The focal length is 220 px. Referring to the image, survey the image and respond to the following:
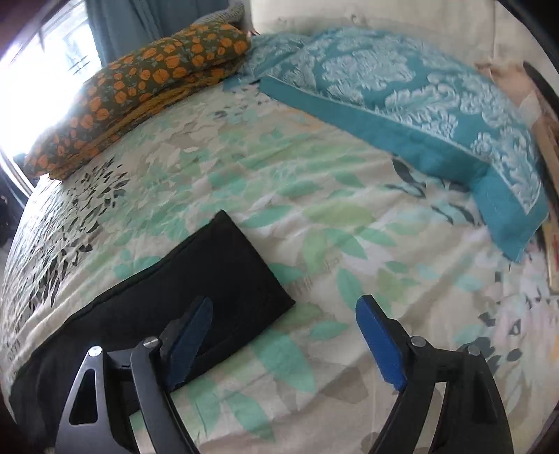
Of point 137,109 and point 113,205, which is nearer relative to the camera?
point 113,205

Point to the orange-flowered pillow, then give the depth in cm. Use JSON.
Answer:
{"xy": [140, 84], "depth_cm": 42.2}

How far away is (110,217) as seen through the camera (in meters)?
0.29

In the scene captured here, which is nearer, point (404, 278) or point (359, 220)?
point (404, 278)

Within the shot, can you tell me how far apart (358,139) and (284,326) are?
25.6 centimetres

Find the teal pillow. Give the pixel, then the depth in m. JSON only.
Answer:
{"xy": [402, 98], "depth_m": 0.213}

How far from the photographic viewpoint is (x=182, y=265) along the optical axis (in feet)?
0.65

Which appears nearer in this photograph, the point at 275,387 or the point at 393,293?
the point at 275,387

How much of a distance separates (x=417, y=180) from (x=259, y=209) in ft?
0.60

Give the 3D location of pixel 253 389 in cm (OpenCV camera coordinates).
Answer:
(-2.1, 10.7, 12.7)

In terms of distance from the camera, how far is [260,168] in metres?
0.26

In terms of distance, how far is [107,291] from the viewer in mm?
198

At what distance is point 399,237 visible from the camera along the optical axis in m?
0.17

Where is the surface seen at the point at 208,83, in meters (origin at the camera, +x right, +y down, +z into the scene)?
(-0.263, -0.551, 0.578)

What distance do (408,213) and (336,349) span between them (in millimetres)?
141

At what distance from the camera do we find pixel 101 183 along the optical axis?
37.4cm

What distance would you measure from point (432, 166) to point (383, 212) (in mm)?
110

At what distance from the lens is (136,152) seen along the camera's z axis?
1.318 ft

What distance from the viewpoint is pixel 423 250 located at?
0.16 meters
